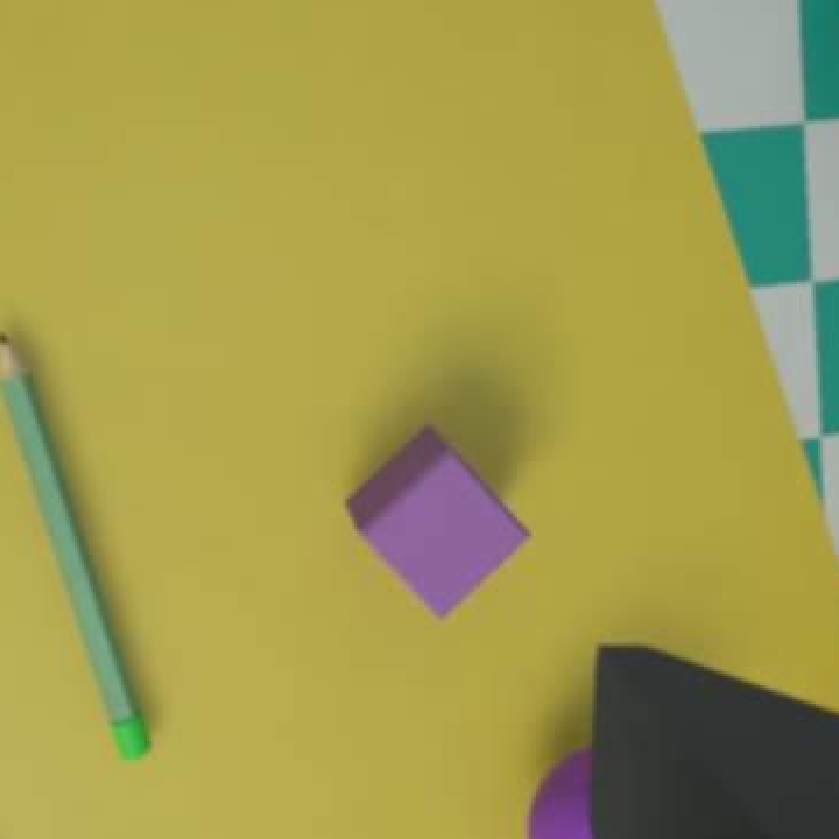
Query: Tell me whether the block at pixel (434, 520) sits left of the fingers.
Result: No.
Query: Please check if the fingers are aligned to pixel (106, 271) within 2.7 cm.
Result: No.
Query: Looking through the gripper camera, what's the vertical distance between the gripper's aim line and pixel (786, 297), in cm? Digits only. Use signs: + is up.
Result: 0.3
